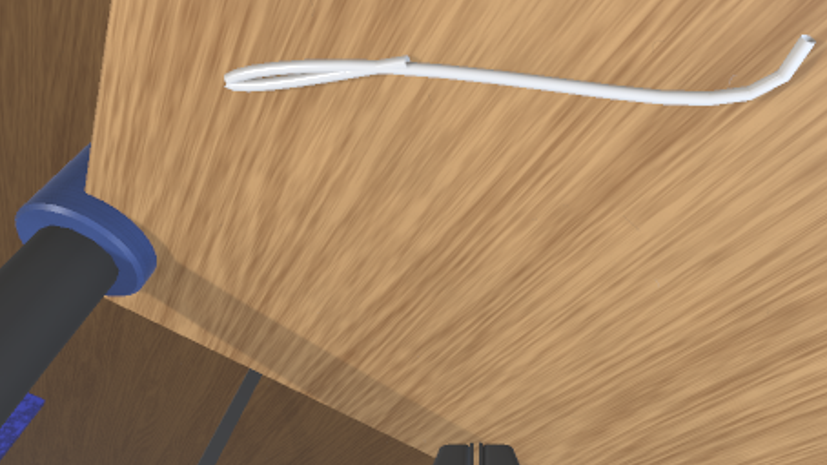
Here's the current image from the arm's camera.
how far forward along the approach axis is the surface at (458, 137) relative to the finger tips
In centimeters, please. 20.8 centimeters.
